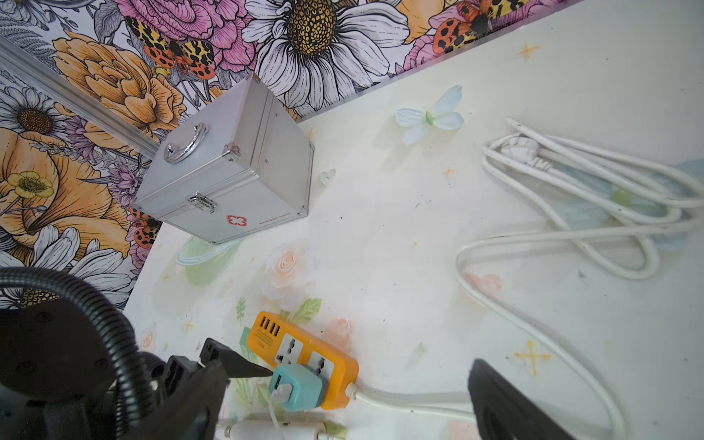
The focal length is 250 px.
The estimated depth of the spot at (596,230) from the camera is 22 centimetres.
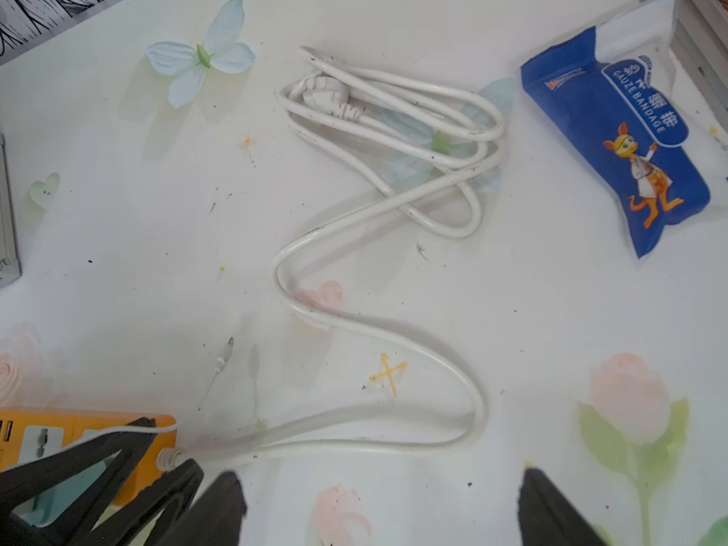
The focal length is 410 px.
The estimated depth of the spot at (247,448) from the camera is 29 centimetres.
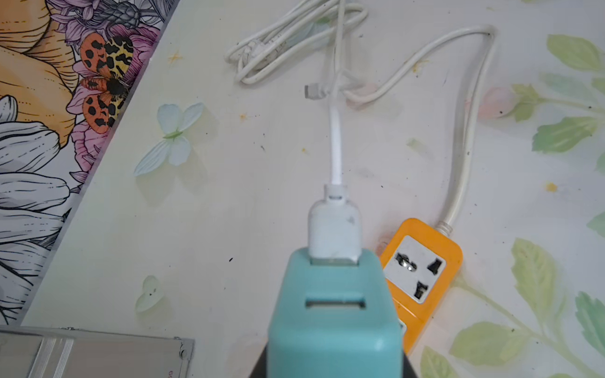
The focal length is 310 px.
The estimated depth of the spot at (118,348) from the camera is 24 centimetres.
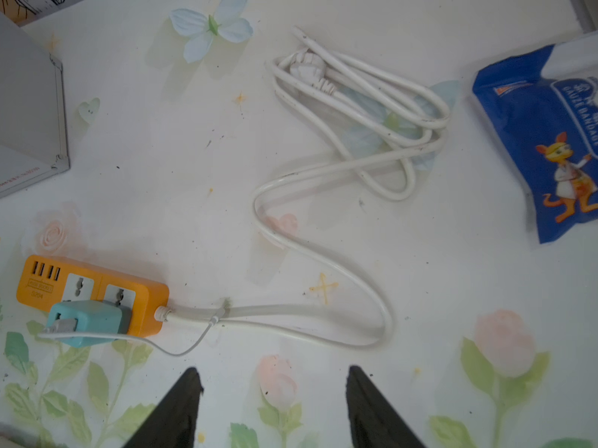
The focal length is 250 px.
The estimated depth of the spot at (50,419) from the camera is 24 centimetres.
